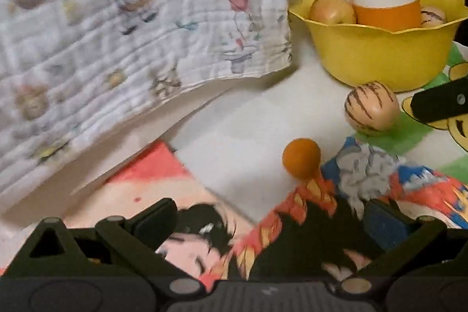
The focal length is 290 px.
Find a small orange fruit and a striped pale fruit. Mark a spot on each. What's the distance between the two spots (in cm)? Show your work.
Small orange fruit: at (301, 157), depth: about 24.7 cm
Striped pale fruit: at (372, 106), depth: about 25.4 cm
Gap in the image plane: about 8.0 cm
Depth gap = 25.4 - 24.7 = 0.7 cm
Straight-line distance = sqrt(gap in the image plane^2 + depth gap^2) = sqrt(8.0^2 + 0.7^2) = 8.0 cm
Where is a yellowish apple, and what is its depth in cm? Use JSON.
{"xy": [332, 10], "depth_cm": 30.0}
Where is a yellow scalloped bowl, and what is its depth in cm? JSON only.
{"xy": [378, 53], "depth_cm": 26.7}
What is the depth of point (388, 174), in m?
0.23
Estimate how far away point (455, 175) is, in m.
0.22
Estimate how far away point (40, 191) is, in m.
0.21
